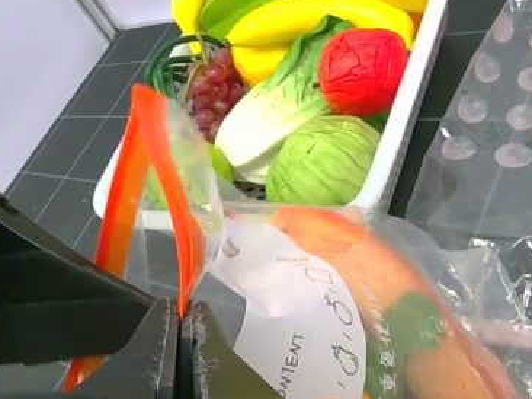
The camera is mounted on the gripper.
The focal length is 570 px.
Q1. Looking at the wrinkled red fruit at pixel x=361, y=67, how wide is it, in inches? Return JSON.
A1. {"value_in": 2.3}

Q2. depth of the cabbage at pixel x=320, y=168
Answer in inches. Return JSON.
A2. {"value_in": 15.7}

